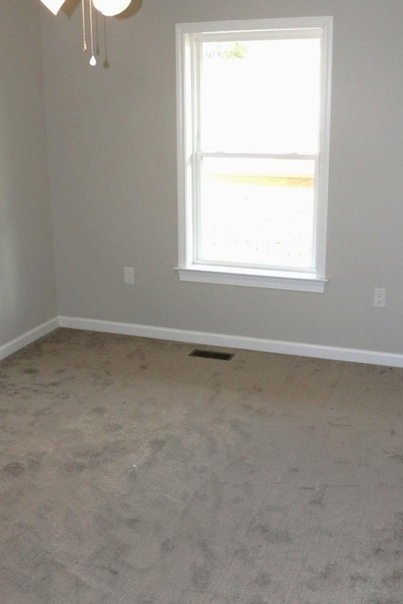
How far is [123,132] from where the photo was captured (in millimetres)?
4777

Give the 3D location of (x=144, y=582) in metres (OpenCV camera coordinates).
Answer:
(-0.21, 1.02, 2.60)

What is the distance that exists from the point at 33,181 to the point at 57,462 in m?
2.22

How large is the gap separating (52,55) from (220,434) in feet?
9.25

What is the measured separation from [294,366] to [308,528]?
5.65 feet

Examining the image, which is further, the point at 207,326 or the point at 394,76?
the point at 207,326

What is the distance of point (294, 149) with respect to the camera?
454cm

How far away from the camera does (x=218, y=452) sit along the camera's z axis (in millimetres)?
3526

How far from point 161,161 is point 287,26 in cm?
114

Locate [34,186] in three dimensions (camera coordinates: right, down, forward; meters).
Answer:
(-1.15, -0.80, 4.93)

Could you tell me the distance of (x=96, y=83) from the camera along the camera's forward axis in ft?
15.6

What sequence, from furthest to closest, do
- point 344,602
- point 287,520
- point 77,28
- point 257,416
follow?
point 77,28 > point 257,416 > point 287,520 > point 344,602

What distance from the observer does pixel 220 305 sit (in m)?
4.89

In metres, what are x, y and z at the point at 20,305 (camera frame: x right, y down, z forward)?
(-1.24, 0.02, 4.90)

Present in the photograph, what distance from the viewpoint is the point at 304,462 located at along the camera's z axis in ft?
11.3

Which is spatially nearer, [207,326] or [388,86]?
[388,86]

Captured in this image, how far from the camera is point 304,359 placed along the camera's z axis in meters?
4.69

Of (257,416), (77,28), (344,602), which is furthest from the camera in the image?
(77,28)

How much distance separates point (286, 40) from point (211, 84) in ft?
1.81

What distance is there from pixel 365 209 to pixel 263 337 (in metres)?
1.09

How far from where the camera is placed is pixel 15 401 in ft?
13.4

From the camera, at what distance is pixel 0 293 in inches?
185

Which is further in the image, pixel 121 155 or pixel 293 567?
pixel 121 155
